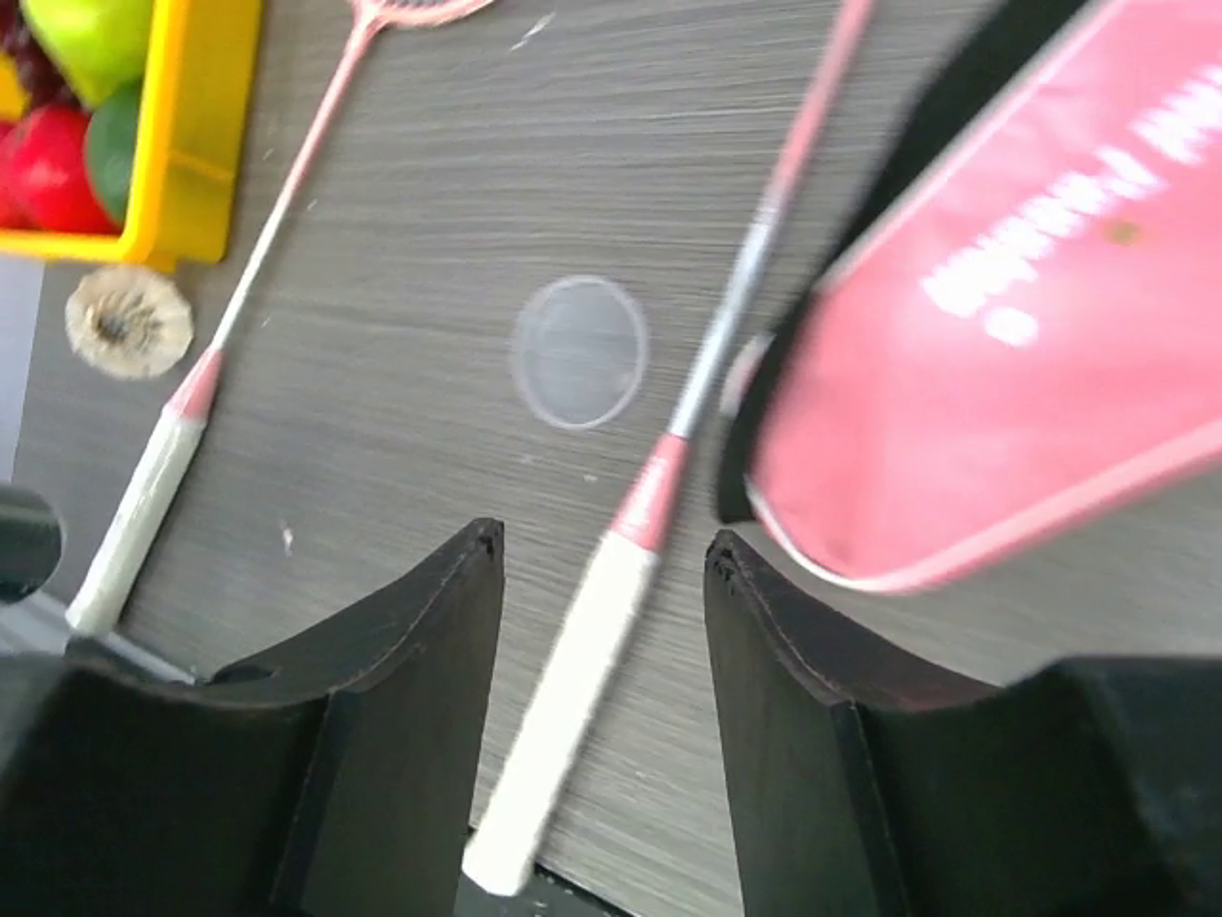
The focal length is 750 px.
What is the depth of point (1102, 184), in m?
0.225
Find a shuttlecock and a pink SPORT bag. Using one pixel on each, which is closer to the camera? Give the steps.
Shuttlecock: pixel (128, 319), depth ≈ 45.9 cm
Pink SPORT bag: pixel (995, 363), depth ≈ 23.2 cm
Depths: 23.2 < 45.9
Closer: pink SPORT bag
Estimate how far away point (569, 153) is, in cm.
33.7
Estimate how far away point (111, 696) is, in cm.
4.0
